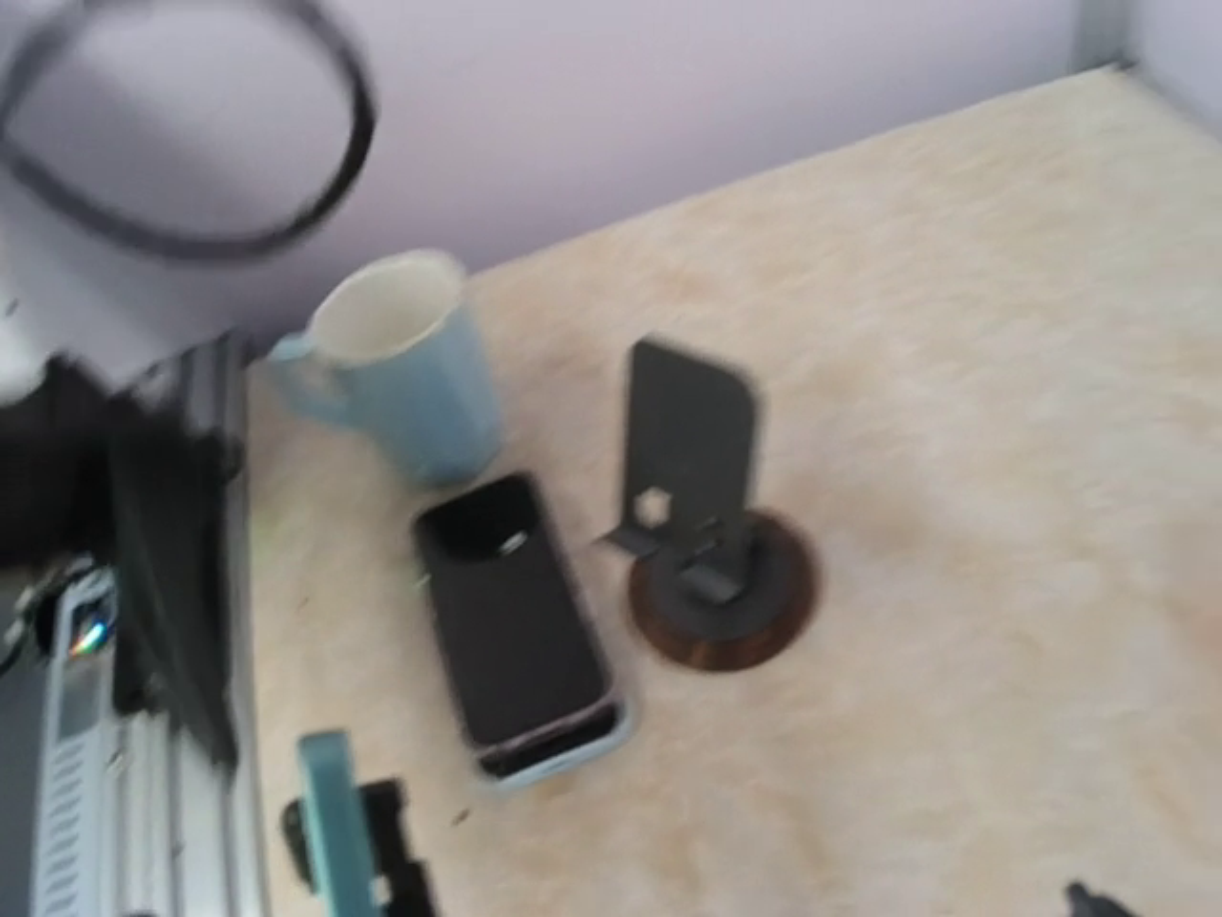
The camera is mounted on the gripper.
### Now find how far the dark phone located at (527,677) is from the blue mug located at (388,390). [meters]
0.157

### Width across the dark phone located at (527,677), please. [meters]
0.068

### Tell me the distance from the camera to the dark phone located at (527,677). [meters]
0.435

